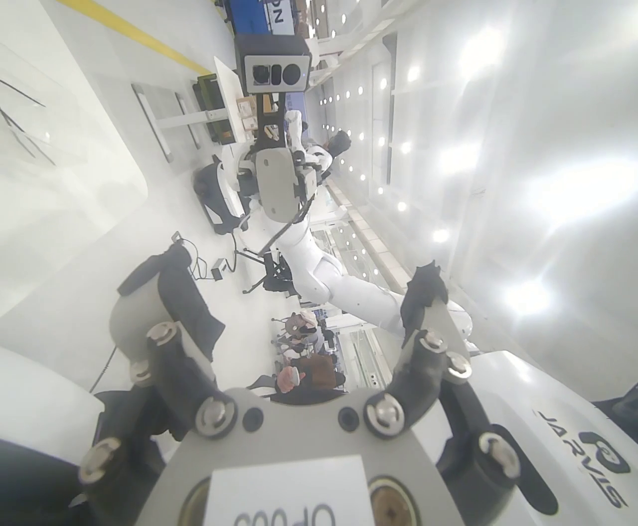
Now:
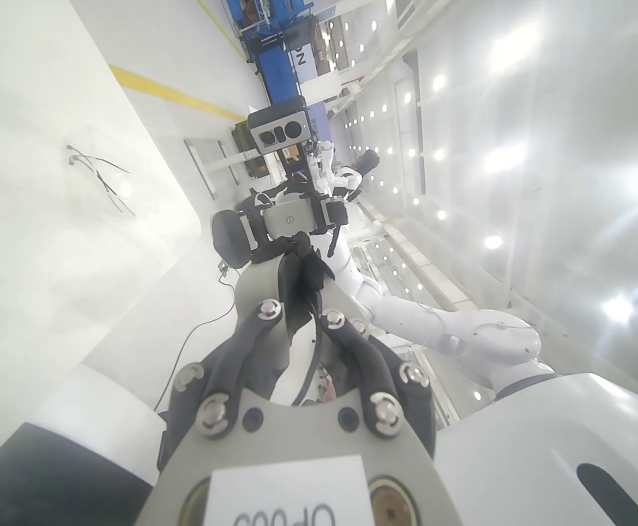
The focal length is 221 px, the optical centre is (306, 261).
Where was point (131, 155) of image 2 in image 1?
[49, 83]
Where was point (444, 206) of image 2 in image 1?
[405, 198]
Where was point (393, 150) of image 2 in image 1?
[364, 136]
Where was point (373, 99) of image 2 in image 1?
[350, 78]
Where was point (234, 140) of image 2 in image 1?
[195, 95]
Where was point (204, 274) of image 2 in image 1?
[152, 245]
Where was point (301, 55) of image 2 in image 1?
[278, 11]
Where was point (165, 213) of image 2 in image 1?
[99, 166]
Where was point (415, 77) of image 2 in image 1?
[393, 63]
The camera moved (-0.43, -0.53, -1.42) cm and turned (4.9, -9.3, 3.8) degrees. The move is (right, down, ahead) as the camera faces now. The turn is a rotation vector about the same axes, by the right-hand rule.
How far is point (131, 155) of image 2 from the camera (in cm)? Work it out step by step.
Same point in image 1: (49, 83)
Lens distortion: small
With the camera's turn undone = (49, 83) rotated by (-4.9, 9.3, -3.8) degrees = (123, 148)
Shift in x = 123 - 131 = -8 px, too small to triangulate
Estimated depth: about 39.5 cm
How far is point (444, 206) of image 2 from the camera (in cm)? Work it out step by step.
Same point in image 1: (405, 198)
Lens distortion: small
With the camera's turn undone = (405, 198) rotated by (-4.9, 9.3, -3.8) degrees = (445, 205)
Shift in x = 445 - 444 = 1 px, too small to triangulate
Estimated depth: about 493.9 cm
